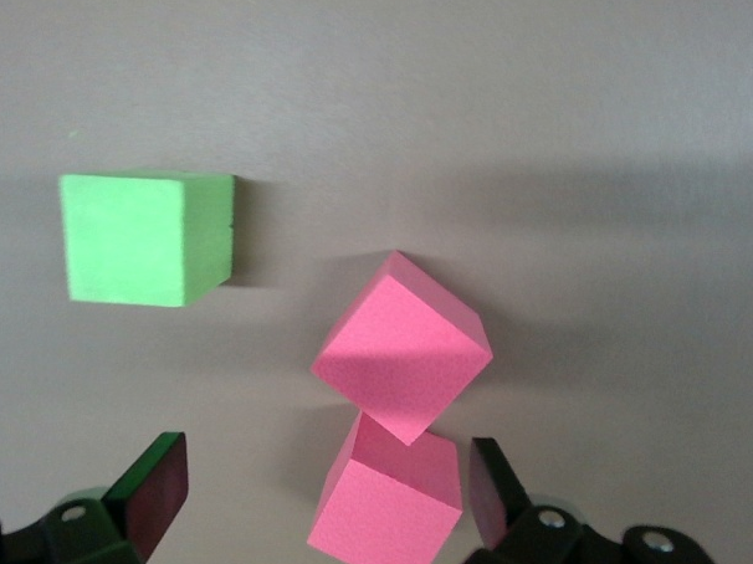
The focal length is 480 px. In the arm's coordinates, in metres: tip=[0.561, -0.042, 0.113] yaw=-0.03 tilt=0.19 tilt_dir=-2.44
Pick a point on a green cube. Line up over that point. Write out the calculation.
Green cube: at (148, 237)
Going straight down, the gripper lands at: (355, 386)
Offset right in the image ~ -0.093 m
Offset up in the image ~ 0.070 m
Image right, in the arm's axes = (cos(yaw), sin(yaw)) = (cos(-0.03), sin(-0.03)) = (1.000, -0.030)
Image up, in the arm's axes = (-sin(yaw), cos(yaw)) = (0.030, 1.000)
Move = offset right * image right + offset up * image up = -0.093 * (1.000, -0.030) + 0.070 * (0.030, 1.000) = (-0.091, 0.073) m
New position = tip + move = (0.561, -0.042) + (-0.091, 0.073) = (0.470, 0.031) m
Length of the move = sqrt((-0.091)**2 + 0.073**2) = 0.117 m
Lined up already (within 0.02 m)? 0.117 >= 0.02, so no
